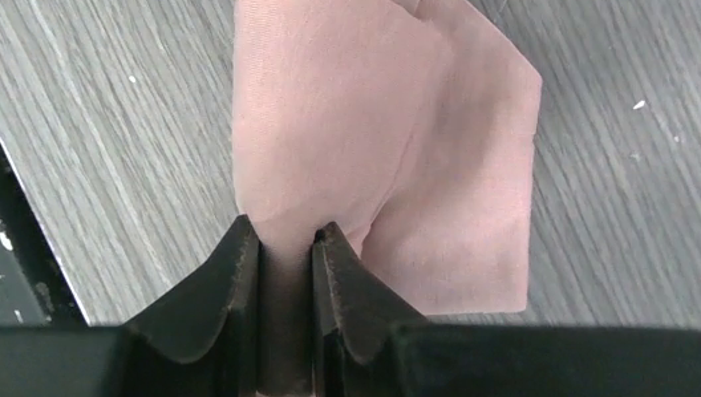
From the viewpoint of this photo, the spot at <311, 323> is 0.12 m away.
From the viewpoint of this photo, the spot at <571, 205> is 0.16 m away.
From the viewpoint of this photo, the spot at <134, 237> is 0.17 m away.
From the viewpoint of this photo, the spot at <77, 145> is 0.16 m away.
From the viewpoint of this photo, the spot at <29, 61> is 0.16 m away.
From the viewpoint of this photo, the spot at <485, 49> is 0.15 m away.
